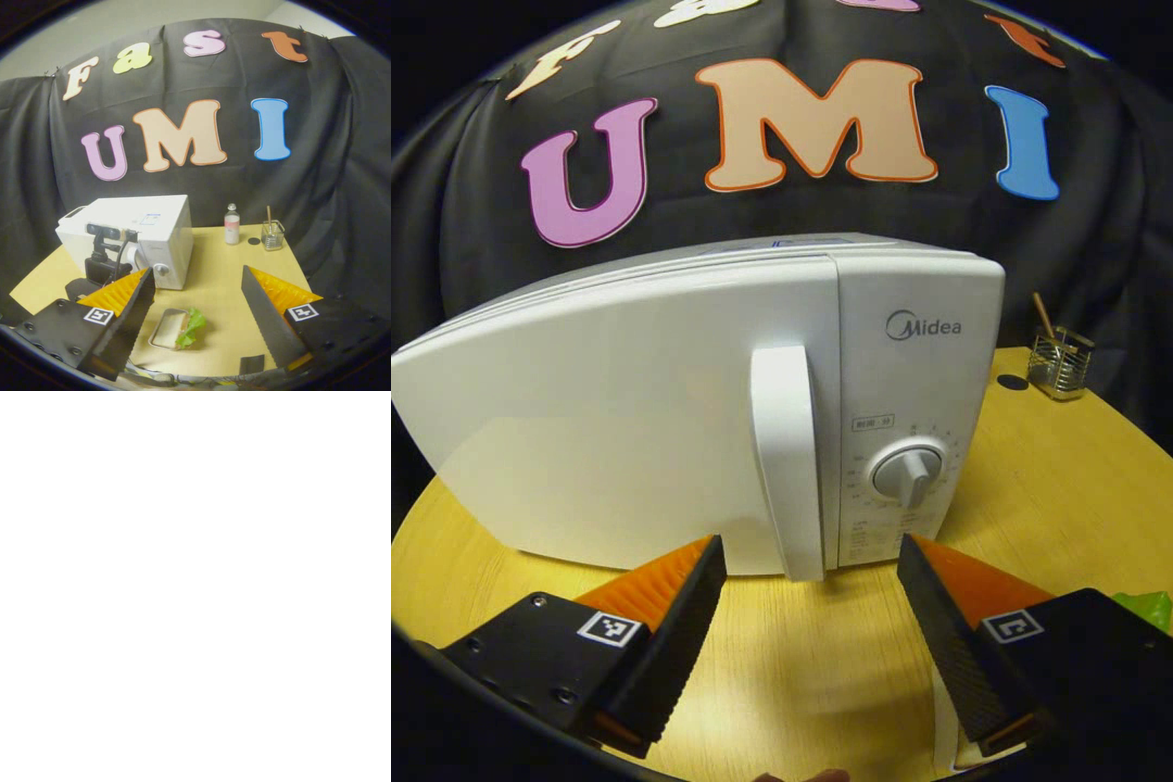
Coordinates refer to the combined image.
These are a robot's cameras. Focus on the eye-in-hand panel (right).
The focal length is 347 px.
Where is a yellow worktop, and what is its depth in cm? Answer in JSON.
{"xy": [1069, 488], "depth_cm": 28.8}
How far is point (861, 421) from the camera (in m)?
0.153
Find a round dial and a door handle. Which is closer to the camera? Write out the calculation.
Round dial: at (908, 472), depth ~ 15.6 cm
Door handle: at (785, 461), depth ~ 12.0 cm
Compare the depths: 12.0 < 15.6
Closer: door handle
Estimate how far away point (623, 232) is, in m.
0.463
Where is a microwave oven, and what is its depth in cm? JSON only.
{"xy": [655, 401], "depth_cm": 14.1}
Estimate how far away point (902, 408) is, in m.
0.150
